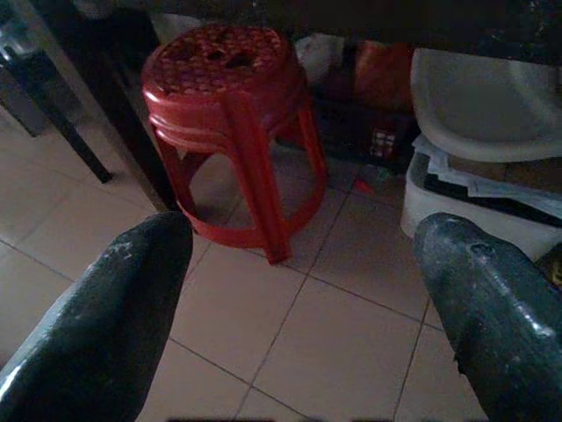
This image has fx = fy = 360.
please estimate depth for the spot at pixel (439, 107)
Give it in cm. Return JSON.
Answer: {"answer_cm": 70.2}
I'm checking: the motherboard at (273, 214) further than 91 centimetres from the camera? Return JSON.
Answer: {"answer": null}
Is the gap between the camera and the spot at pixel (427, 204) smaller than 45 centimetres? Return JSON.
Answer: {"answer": false}
